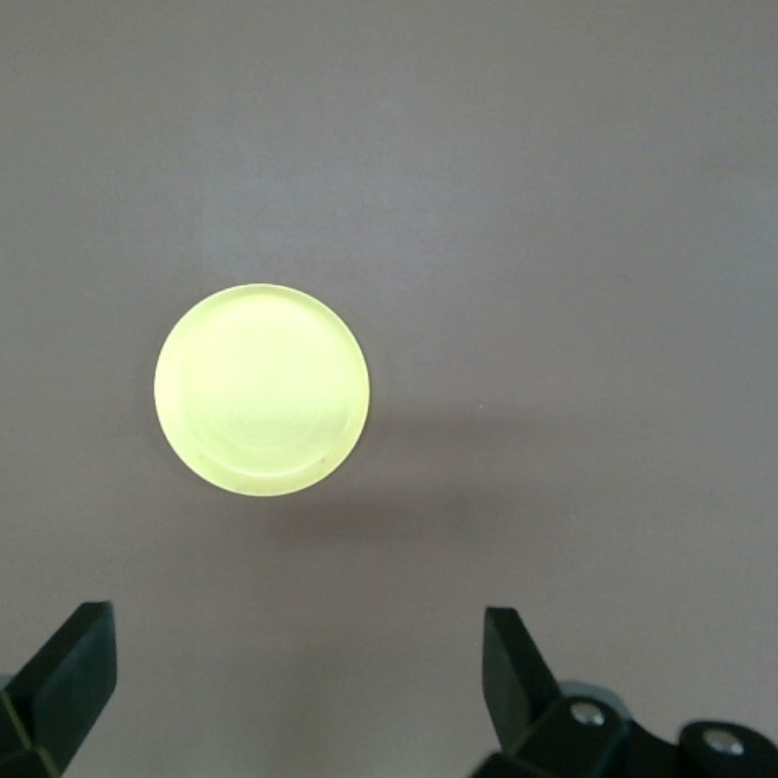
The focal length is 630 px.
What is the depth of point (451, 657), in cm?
59.3
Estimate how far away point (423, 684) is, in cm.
59.6
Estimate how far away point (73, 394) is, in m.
0.559
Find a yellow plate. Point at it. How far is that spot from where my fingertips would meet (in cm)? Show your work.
Where the fingertips would meet: pixel (304, 619), depth ≈ 16.4 cm
Yellow plate: pixel (261, 389), depth ≈ 55.8 cm
Ahead = object depth − fingertip depth = 55.8 − 16.4 = 39.4 cm
Right of the fingertips ≈ -6.4 cm
Down from the fingertips ≈ -6.1 cm
Distance = √(ahead² + right² + down²) = √(39.4² + (-6.4)² + (-6.1)²) = 40.4 cm
